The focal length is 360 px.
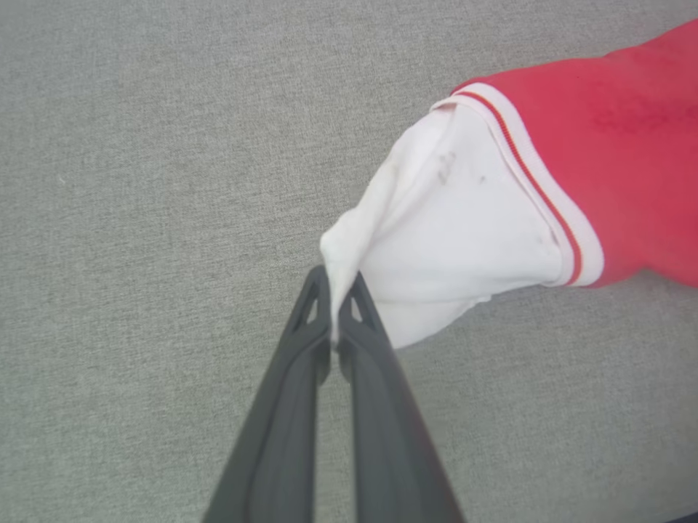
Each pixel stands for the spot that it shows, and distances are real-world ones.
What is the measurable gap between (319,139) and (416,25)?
0.10 m

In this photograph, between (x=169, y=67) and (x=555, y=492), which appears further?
(x=169, y=67)

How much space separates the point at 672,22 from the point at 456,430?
0.972ft

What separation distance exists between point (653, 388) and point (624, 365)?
2.0 cm

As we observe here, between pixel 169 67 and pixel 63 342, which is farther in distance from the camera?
pixel 169 67

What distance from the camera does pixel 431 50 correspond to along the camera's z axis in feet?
0.69

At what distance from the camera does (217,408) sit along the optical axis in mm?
173

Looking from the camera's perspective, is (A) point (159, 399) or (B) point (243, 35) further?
(B) point (243, 35)

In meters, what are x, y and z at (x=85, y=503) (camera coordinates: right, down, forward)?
(-0.128, 0.118, 0.168)

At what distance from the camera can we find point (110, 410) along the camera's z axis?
0.17m

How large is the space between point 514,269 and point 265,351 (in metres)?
0.12

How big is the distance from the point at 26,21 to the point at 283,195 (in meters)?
0.24

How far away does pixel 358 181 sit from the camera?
191 mm

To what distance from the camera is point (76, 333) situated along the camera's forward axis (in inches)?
7.00

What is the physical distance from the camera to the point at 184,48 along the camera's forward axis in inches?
8.47

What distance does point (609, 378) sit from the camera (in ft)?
0.59

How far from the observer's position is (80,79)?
0.21 meters

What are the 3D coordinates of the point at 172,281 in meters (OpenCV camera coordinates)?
(-0.091, 0.010, 0.182)

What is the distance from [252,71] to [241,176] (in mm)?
70

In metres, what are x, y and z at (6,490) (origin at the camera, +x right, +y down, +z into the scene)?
(-0.172, 0.116, 0.168)

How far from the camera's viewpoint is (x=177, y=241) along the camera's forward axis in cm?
18.6
